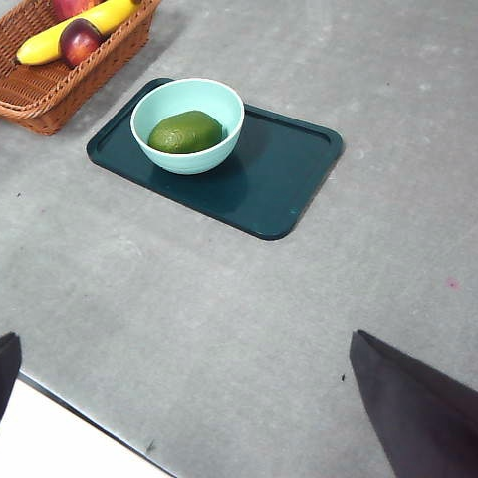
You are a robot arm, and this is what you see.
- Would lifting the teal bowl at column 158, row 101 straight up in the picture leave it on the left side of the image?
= yes
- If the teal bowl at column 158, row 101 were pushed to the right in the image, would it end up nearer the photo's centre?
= yes
